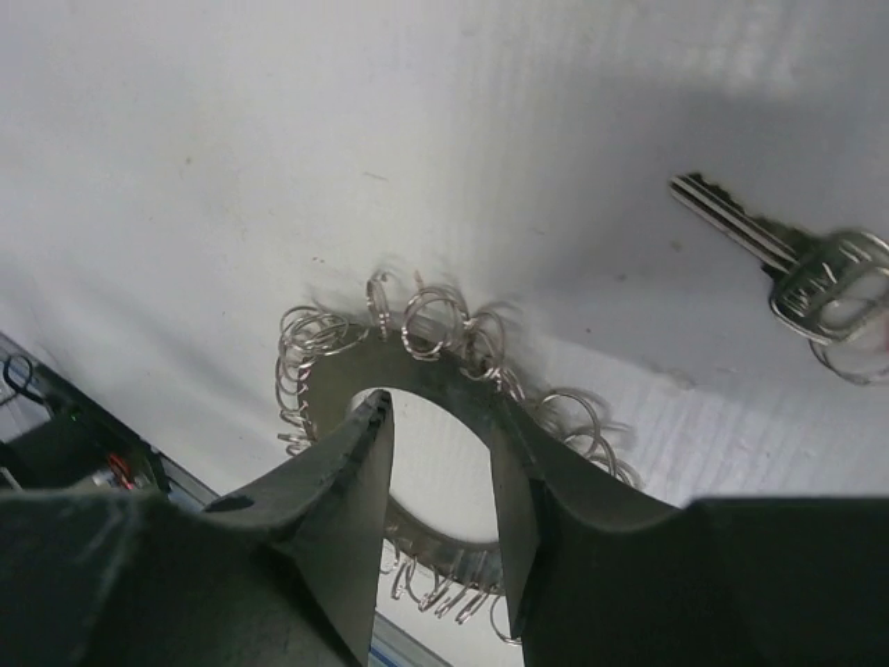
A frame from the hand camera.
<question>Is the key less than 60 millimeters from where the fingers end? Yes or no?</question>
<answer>no</answer>
